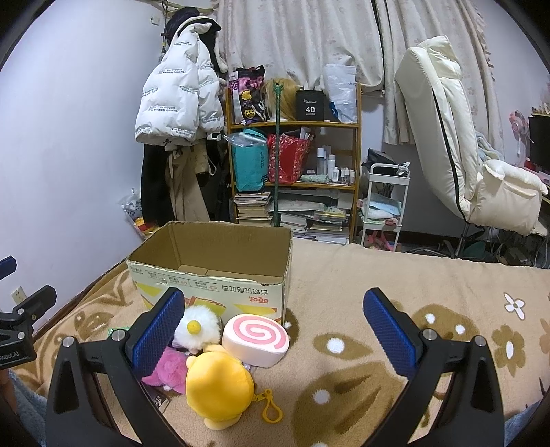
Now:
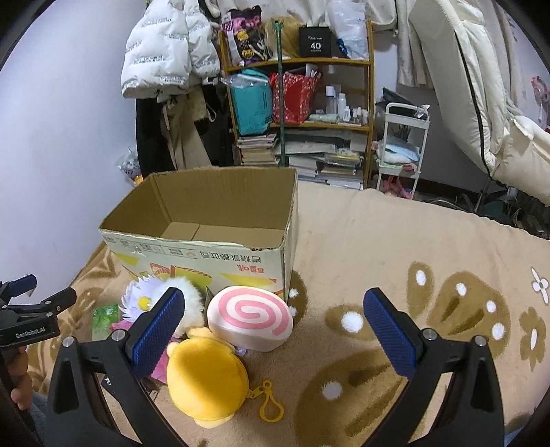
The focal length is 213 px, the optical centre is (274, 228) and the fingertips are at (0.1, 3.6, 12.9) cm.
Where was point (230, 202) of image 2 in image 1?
[236, 251]
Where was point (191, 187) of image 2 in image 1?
[203, 237]
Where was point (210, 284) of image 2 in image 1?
[223, 313]
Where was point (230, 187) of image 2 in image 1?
[237, 240]
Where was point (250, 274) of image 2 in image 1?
[257, 304]
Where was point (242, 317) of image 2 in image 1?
[251, 335]
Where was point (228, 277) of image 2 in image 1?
[239, 307]
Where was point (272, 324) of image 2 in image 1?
[273, 341]
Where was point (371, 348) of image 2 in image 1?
[352, 365]
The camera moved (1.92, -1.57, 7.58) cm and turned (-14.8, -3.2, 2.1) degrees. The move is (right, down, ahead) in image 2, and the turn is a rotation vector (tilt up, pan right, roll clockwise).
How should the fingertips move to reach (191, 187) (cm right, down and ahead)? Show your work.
In image 1: (203, 237)
Lens distortion: too large to triangulate
Estimated depth: about 31.7 cm
Right of the camera: about -13.2 cm
Down from the camera: about -6.5 cm
From the fingertips = (right, down, depth) - fingertips = (-13.2, -6.5, 31.7) - (0.1, 3.6, 12.9) = (-13.3, -10.1, 18.8) cm
Between the fingers? no
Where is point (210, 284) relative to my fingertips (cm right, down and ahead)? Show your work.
In image 1: (223, 313)
Lens distortion: small
With the camera's turn undone = (223, 313) rotated by (14.8, 3.2, -2.1) degrees = (240, 255)
Parallax in x = 240 - 210 = 30 px
Pixels from centre = 240 - 274 = -34 px
Depth = (focal length * move right - pixels from centre * move ahead) / parallax = (213 * 1.92 - (-34) * 7.58) / 30 = (408.96 - (-257.72)) / 30 = 666.68 / 30 = 22.2 cm
Right of the camera: about -7.1 cm
Down from the camera: about 6.2 cm
From the fingertips = (right, down, depth) - fingertips = (-7.1, 6.2, 22.2) - (0.1, 3.6, 12.9) = (-7.2, 2.6, 9.3) cm
Between the fingers? no
